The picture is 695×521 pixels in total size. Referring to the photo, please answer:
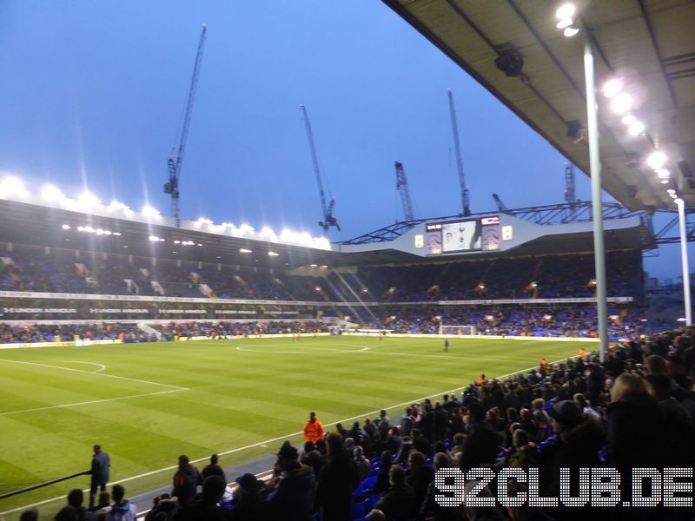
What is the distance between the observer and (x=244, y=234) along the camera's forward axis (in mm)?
59062

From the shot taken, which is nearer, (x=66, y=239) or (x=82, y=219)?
(x=82, y=219)

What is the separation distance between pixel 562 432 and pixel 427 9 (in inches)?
285

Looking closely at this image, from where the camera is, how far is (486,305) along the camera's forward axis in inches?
2837

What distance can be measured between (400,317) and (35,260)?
168ft

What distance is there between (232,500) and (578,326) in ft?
192

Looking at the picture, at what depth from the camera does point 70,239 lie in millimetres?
57344

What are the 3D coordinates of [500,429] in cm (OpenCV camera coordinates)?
(284, 313, 875)

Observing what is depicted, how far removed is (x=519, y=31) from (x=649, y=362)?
23.4 feet

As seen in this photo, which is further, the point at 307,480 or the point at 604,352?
the point at 604,352

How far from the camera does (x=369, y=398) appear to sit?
1983cm

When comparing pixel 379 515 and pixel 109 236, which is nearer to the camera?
pixel 379 515

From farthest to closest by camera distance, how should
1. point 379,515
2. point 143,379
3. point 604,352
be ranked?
1. point 143,379
2. point 604,352
3. point 379,515

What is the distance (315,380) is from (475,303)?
51002 mm

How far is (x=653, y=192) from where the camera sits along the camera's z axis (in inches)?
882

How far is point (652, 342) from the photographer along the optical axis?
14.4m

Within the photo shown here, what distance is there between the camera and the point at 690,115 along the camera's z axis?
45.1 feet

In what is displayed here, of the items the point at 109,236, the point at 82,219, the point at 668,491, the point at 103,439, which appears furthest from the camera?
the point at 109,236

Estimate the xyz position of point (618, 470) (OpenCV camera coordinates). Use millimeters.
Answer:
(1871, 1446, 3256)

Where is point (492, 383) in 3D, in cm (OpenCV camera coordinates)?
(405, 344, 1322)

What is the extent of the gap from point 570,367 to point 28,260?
61.7 metres

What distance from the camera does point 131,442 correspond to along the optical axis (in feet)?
44.4

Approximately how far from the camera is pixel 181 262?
74750 mm
